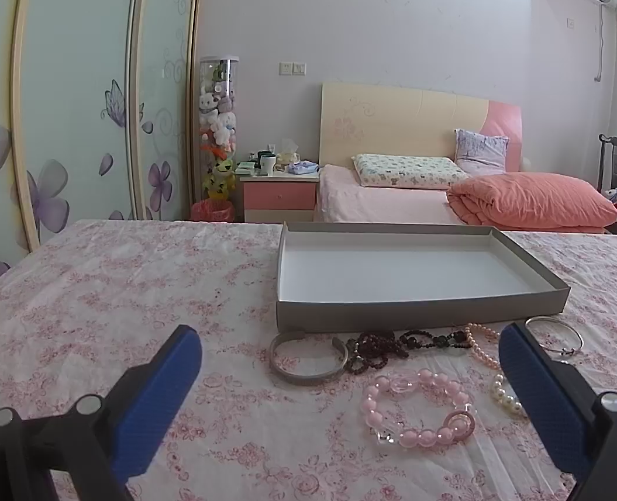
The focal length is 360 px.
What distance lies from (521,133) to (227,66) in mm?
2145

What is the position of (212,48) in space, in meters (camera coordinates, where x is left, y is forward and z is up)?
(0.683, 2.084, 1.335)

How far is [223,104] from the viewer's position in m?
2.065

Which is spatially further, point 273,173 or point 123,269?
point 273,173

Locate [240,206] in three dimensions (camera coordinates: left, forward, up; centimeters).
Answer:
(44.1, 227.1, 27.6)

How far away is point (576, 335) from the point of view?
0.308m

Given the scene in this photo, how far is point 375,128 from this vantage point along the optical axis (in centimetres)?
225.6

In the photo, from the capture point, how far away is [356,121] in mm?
2239

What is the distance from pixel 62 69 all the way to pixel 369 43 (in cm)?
190.8

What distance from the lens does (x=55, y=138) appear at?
0.921 meters

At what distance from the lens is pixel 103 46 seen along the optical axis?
1.084 m

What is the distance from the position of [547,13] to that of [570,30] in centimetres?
28.3

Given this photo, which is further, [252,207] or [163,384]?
[252,207]

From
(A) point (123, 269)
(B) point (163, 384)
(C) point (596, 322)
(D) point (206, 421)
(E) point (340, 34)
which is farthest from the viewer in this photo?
(E) point (340, 34)

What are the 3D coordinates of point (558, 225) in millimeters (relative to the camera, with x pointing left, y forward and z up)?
(-1021, 1215, 89)

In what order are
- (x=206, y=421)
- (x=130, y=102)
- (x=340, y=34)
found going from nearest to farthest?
(x=206, y=421) < (x=130, y=102) < (x=340, y=34)

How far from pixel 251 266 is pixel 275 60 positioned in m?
2.112

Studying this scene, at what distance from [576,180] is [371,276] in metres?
1.500

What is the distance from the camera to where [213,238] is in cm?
53.9

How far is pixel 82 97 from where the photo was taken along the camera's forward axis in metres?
1.032

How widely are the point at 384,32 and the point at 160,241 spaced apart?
87.91 inches

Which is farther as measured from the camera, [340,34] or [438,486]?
[340,34]

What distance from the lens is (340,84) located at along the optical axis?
215.9cm
